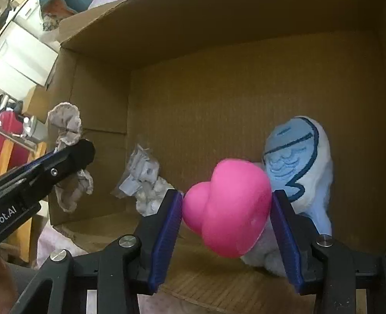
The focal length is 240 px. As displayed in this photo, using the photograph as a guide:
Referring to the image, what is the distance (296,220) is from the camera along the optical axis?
3.41 inches

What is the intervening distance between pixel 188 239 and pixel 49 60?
2.916 m

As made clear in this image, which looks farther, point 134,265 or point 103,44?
point 103,44

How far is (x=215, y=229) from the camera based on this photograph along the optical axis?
9.5cm

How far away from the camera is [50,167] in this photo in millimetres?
137

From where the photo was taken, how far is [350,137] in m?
0.149

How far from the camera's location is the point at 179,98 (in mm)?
238

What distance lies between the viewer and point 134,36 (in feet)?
0.629

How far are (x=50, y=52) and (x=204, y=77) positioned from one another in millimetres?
2906

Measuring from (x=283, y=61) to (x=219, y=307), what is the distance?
184 millimetres

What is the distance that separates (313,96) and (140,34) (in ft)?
0.513

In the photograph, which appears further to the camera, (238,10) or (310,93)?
(310,93)

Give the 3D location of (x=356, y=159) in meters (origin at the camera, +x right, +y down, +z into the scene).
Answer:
(0.119, 0.004, 0.146)

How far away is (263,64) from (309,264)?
170 millimetres

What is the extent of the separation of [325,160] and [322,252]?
7.0cm

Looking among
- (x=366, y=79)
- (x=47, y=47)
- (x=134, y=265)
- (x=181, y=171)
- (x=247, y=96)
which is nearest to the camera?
(x=134, y=265)

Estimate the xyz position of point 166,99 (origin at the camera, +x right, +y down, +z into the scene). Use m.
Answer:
(-0.029, -0.061, 0.249)

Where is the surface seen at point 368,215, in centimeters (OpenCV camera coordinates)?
(12.6, 4.7, 13.7)

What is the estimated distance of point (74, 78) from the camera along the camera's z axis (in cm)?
22.0

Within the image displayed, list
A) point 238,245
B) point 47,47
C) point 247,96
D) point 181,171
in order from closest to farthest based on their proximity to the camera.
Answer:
point 238,245 < point 247,96 < point 181,171 < point 47,47

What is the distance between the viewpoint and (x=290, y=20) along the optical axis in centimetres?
15.0

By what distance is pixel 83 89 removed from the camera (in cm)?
23.0

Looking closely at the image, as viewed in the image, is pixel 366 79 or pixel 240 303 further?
pixel 366 79
